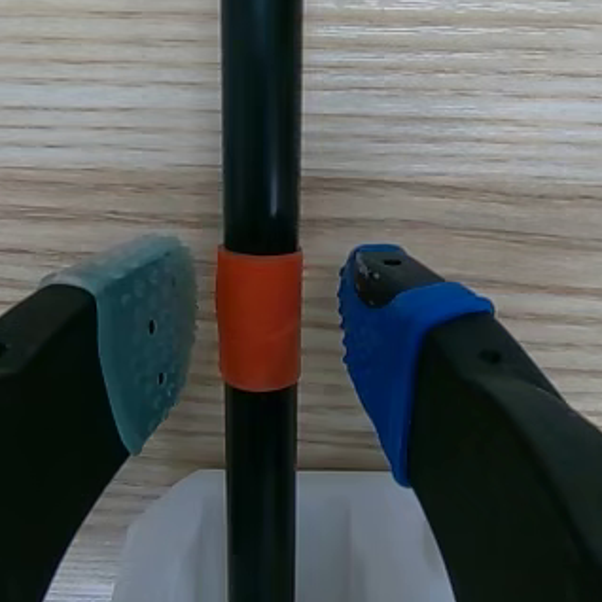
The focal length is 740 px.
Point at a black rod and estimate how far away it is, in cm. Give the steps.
Location: (262, 61)
Opposite edges: (220, 251), (300, 252)
Span in the image = √((300 − 220)² + (252 − 251)²) = 80 px
Physical span ≈ 1.1 cm
Depth = focal length × physical span / span in the image = 740 × 1.1 / 80 = 10.2 cm
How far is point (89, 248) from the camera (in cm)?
13.9
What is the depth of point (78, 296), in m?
0.092
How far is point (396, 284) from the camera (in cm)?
9.8
